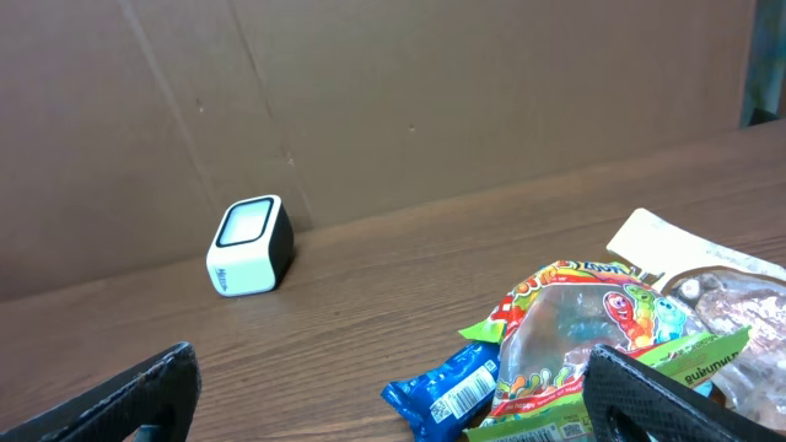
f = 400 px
With columns numbered from the right edge, is the column shift that would bring the white barcode scanner to the centre negative or positive?
negative

Trimming the picture from its left side, which would disappear sooner: the white barcode scanner or the blue bar?
the white barcode scanner

If the robot turns its camera a little to the right, does the gummy-worm bag at (577, 332) move toward the middle of the view?
yes

